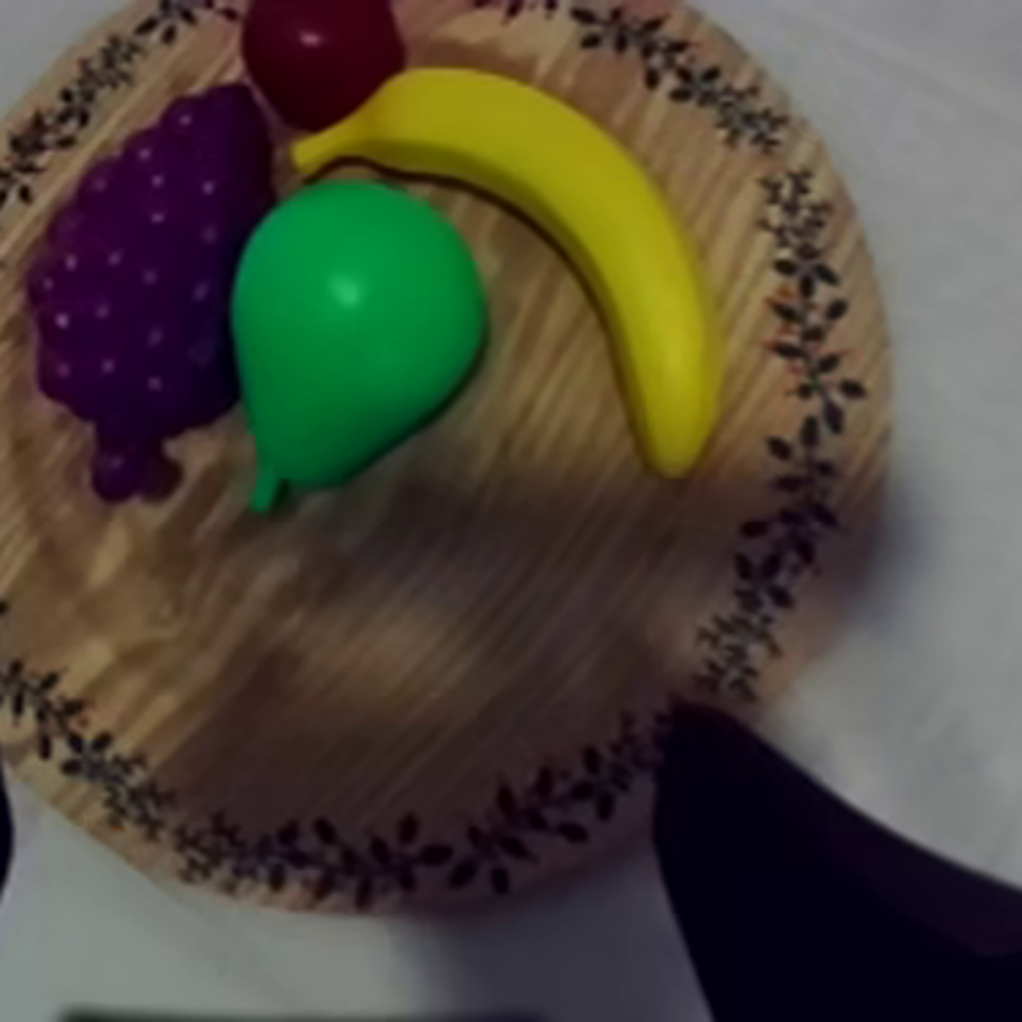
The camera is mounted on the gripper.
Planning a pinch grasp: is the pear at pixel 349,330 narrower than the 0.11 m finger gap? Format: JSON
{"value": true}
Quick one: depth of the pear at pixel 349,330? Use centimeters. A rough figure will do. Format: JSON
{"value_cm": 25}
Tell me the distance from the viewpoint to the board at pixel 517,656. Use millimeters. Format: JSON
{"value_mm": 272}
